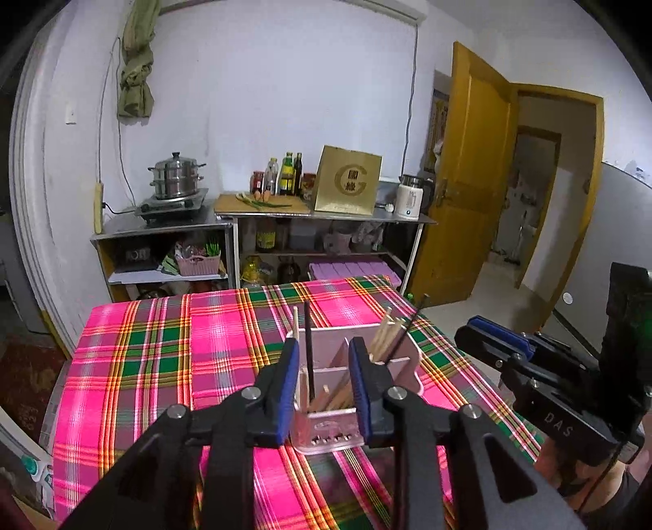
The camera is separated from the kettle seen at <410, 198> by 1.230 m.
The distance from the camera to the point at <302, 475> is 0.241 m.
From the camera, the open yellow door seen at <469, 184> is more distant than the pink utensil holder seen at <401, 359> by 1.094 m.
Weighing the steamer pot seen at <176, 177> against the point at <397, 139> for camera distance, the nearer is the steamer pot seen at <176, 177>.
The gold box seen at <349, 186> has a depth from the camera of 1.114 m.
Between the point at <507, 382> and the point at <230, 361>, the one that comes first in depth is the point at <507, 382>.
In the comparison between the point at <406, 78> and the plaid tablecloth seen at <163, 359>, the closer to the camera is the plaid tablecloth seen at <163, 359>.
